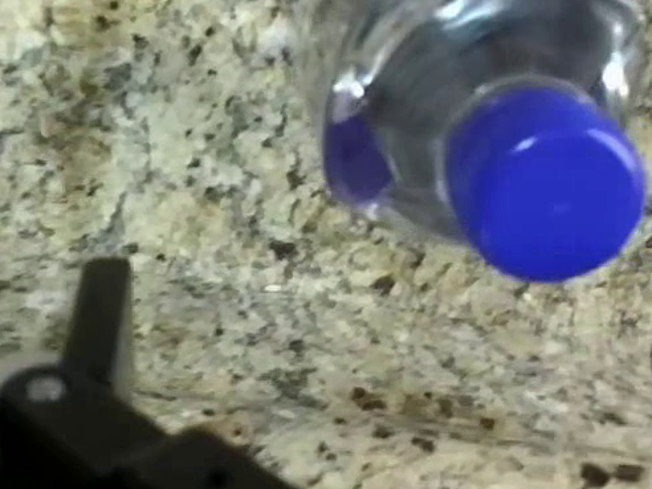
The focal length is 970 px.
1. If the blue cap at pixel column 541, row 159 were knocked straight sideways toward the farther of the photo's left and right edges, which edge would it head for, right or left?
left
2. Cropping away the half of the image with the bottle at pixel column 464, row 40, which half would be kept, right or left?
left
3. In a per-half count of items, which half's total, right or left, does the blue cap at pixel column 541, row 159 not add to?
left
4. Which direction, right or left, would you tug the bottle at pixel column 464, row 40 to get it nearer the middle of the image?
left
